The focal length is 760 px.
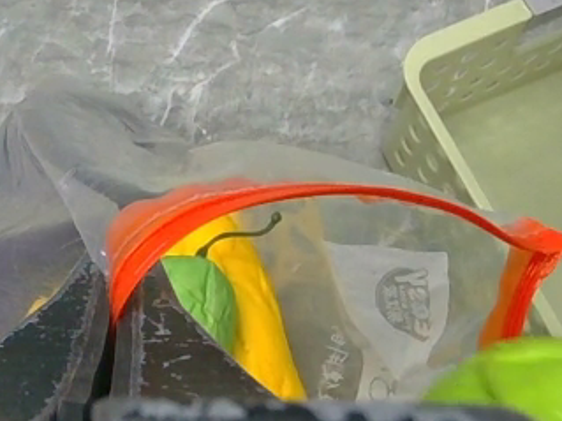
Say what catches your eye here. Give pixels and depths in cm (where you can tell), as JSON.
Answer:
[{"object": "red-orange zipper", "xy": [191, 212]}, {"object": "clear zip-top bag", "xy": [32, 198]}, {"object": "pale green slatted basket", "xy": [541, 108], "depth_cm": 41.4}]

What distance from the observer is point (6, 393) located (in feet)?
0.240

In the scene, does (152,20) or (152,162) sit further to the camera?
(152,20)

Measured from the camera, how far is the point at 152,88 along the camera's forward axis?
39.4cm

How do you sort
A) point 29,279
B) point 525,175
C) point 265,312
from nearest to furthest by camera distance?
point 265,312, point 29,279, point 525,175

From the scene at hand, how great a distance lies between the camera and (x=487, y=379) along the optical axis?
134 mm

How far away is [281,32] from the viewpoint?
0.413 metres

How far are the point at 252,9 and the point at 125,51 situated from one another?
0.074m

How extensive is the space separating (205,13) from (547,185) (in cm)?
19.7

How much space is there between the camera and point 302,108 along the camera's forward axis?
15.82 inches

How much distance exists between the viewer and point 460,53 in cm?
33.2

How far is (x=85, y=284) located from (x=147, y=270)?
0.51 inches

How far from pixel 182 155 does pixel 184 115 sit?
2.4cm

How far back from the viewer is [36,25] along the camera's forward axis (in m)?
0.397

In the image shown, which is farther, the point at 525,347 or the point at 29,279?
the point at 29,279

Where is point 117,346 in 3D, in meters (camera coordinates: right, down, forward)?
(-0.021, 0.017, 0.094)

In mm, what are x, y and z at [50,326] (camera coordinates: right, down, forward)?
(-29, 15, 95)

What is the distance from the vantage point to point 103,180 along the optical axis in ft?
1.182
